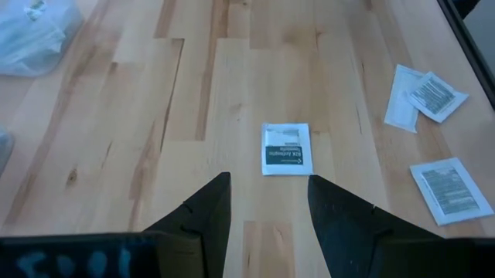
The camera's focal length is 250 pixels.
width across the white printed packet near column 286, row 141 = 5 centimeters
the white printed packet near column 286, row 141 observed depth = 26 centimeters
